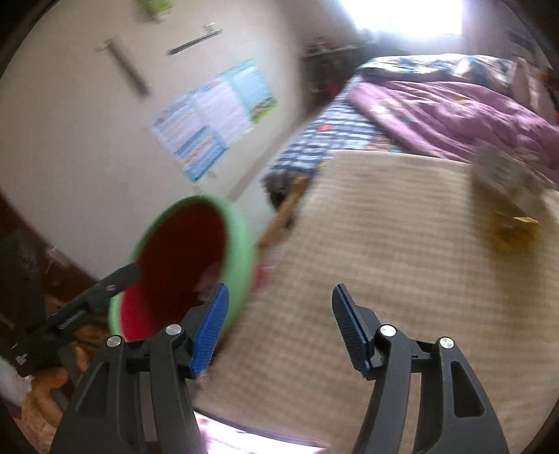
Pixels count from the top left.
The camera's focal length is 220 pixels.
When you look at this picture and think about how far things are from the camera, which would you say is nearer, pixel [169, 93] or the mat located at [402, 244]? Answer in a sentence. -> That's the mat located at [402, 244].
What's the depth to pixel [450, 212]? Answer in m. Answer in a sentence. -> It's roughly 0.192 meters from the lens.
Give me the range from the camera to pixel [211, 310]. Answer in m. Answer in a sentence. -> The camera is 0.090 meters from pixel [211, 310].
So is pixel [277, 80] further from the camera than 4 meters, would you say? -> nope
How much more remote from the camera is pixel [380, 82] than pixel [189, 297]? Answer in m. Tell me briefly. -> 0.693 meters behind.
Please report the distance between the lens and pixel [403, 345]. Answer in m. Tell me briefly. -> Close to 0.061 meters.
